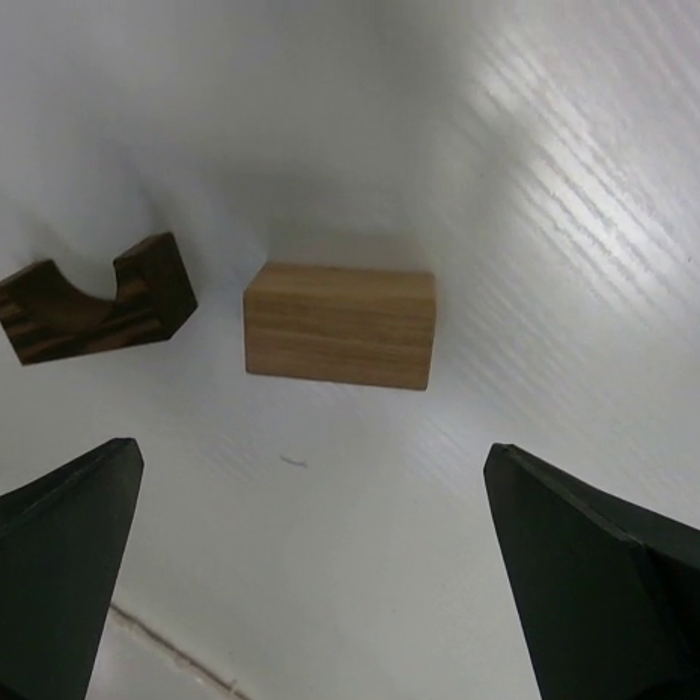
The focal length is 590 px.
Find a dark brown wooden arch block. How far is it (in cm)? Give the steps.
Position in the image: (53, 322)
Endpoints: (1, 324), (189, 281)
Size in pixels = √((189 - 1)² + (324 - 281)²) = 193 px
Real size ≈ 6.5 cm
Distance from the camera = focal length × real size / size in pixels = 590 × 6.5 / 193 = 19.9 cm
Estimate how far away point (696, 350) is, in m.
0.20
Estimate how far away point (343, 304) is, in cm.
18.0
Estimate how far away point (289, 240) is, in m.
0.20
